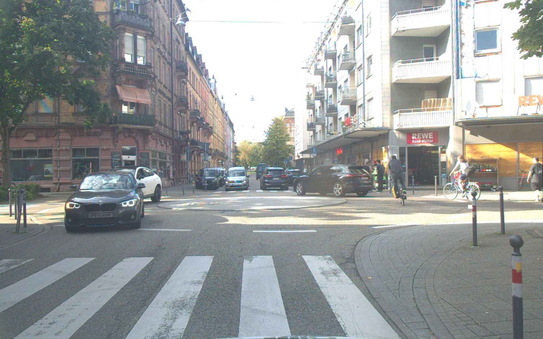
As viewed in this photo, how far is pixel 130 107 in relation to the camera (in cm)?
3381

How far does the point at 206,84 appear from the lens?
76653 millimetres

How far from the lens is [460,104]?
84.1 ft

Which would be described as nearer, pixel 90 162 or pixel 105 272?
pixel 105 272

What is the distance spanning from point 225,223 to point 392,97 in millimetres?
18900

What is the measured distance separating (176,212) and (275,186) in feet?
61.0

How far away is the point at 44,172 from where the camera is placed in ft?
106

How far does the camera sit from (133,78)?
33328 millimetres

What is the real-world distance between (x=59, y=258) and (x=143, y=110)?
2791 cm

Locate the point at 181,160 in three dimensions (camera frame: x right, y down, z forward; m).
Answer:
(-10.52, -0.61, 50.72)

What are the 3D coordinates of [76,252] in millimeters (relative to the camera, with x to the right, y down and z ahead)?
(-3566, 1467, 8169)

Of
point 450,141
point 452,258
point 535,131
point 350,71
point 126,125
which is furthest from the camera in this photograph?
point 350,71

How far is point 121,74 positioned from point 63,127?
5.47m

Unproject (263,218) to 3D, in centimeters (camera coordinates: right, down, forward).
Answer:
(-37, 144, 1321)

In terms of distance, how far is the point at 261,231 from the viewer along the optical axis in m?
10.7

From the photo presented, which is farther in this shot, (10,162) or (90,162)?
(90,162)

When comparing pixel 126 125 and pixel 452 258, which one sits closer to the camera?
pixel 452 258

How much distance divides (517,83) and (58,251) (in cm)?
2421

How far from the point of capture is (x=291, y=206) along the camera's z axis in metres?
16.3

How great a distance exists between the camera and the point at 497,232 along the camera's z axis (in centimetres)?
940

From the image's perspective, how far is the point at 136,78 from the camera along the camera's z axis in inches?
1312

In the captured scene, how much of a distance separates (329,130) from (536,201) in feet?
86.8

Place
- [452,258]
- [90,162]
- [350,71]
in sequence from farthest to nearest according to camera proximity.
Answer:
[350,71], [90,162], [452,258]
